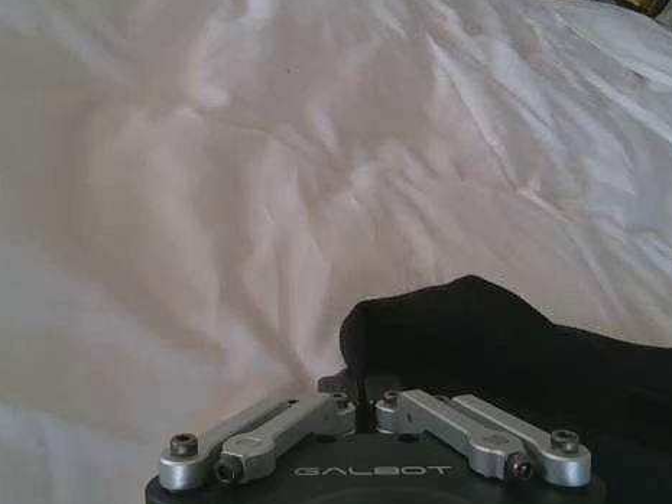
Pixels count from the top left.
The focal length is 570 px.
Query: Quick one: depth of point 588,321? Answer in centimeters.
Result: 31.4 centimeters
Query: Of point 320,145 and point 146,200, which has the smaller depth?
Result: point 146,200
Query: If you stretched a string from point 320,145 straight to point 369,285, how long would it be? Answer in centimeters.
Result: 13.6 centimeters
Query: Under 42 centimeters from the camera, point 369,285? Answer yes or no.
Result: yes
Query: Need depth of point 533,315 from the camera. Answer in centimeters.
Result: 25.8 centimeters
